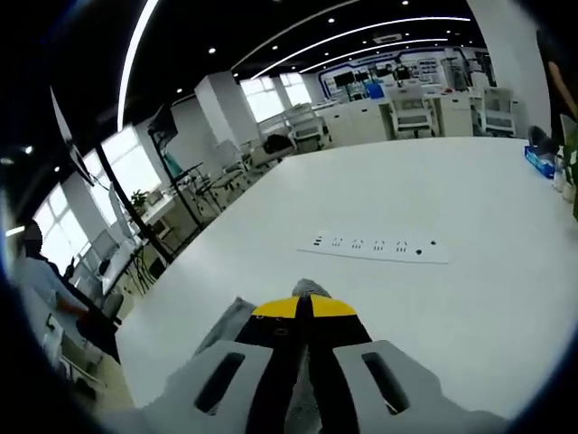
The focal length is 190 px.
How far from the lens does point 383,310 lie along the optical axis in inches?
8.68

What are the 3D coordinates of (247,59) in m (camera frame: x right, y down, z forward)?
(-1.301, -3.792, 3.554)

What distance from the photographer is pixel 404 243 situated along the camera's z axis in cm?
29.9

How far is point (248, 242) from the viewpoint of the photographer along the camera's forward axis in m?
0.488

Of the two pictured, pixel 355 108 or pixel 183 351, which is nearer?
pixel 183 351

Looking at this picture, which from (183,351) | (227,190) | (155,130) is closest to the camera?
(183,351)

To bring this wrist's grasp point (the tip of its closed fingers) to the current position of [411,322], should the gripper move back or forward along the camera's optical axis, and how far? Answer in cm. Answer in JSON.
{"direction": "forward", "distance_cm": 5.9}

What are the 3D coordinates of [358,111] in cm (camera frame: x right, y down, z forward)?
(76.3, -127.1, 214.8)

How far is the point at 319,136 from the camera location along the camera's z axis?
8.481 feet

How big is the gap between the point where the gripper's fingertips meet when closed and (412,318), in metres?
0.176

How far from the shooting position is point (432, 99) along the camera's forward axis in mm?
1599

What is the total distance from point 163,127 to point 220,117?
268.2 cm

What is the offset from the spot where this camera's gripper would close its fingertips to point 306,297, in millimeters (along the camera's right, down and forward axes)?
(-6, 0, -16)

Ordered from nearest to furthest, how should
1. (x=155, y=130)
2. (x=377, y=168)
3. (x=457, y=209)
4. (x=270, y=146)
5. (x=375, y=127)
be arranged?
(x=457, y=209) < (x=377, y=168) < (x=155, y=130) < (x=375, y=127) < (x=270, y=146)

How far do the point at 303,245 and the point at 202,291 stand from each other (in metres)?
0.268

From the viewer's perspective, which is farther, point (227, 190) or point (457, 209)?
point (227, 190)

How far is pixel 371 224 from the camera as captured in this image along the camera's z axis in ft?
1.227

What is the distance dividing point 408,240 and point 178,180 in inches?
72.27

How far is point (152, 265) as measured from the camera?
1686 mm

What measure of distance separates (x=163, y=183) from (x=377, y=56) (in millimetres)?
7097

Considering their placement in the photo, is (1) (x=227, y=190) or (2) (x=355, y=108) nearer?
(2) (x=355, y=108)

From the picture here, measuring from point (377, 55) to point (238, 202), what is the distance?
658.5 cm

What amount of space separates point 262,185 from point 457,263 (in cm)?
75.3

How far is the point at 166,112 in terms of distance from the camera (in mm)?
1220

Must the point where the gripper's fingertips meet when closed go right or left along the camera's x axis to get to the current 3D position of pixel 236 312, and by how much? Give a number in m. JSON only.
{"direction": "left", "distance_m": 0.128}

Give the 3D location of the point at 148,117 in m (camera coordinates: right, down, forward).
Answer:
(-3.616, -2.220, 3.115)

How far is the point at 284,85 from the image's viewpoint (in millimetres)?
5340
